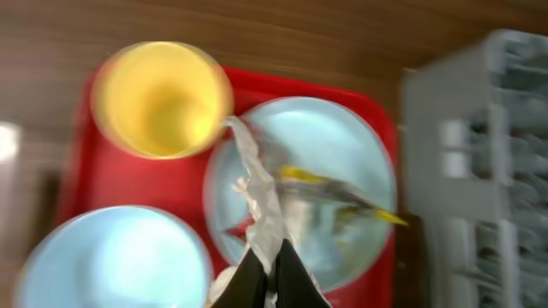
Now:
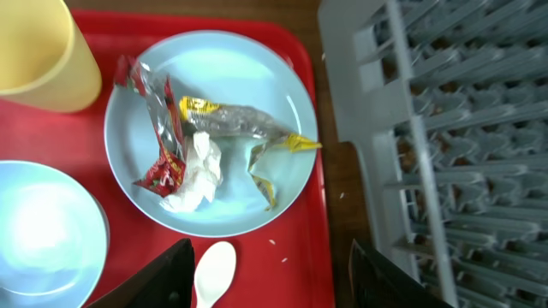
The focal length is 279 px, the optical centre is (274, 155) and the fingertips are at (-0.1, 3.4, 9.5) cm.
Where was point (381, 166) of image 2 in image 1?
[454, 251]
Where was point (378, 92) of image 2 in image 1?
[463, 183]
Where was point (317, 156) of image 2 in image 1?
[391, 232]
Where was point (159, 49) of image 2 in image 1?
[268, 108]
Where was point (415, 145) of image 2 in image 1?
[502, 251]
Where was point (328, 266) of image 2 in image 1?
out of view
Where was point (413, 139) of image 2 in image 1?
[502, 243]
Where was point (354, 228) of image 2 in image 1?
[408, 298]
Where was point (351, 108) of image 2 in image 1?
[428, 186]
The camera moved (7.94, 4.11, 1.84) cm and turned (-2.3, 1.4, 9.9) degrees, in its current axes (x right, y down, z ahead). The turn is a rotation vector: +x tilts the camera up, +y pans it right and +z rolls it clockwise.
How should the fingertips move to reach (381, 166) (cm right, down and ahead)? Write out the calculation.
In image 1: (454, 251)
Lens distortion: small
Without the rotation = (454, 251) rotated by (2.3, -1.4, -9.9) degrees = (455, 207)
Shift in x = 455 - 381 = 74 px
Pixels from centre = 455 - 274 = 181 px
Depth = (focal length * move right - pixels from centre * move ahead) / shift = (279 * 7.94 - 181 * 1.84) / 74 = (2215.26 - 333.04) / 74 = 1882.22 / 74 = 25.4 cm
Right of the camera = (x - centre x) * depth / focal length = (381 - 274) * 25.4 / 279 = 9.7 cm
Down from the camera = (y - centre y) * depth / focal length = (166 - 155) * 25.4 / 279 = 1.0 cm
From the fingertips = (right, down, depth) - fingertips = (9.7, 1.0, 25.4) - (-0.1, 3.4, 9.5) = (9.8, -2.4, 15.9) cm
Would closing now pinch that exact spot? no
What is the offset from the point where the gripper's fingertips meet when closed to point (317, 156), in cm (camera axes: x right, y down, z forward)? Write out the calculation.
In image 1: (391, 232)
Lens distortion: small
Without the rotation = (391, 232) rotated by (2.3, -1.4, -9.9) degrees = (392, 199)
Shift in x = 392 - 317 = 75 px
Pixels from centre = 392 - 274 = 118 px
Depth = (focal length * move right - pixels from centre * move ahead) / shift = (279 * 7.94 - 118 * 1.84) / 75 = (2215.26 - 217.12) / 75 = 1998.14 / 75 = 26.6 cm
Right of the camera = (x - centre x) * depth / focal length = (317 - 274) * 26.6 / 279 = 4.1 cm
Down from the camera = (y - centre y) * depth / focal length = (156 - 155) * 26.6 / 279 = 0.1 cm
From the fingertips = (right, down, depth) - fingertips = (4.1, 0.1, 26.6) - (-0.1, 3.4, 9.5) = (4.2, -3.3, 17.1) cm
Would closing now pinch that exact spot? no
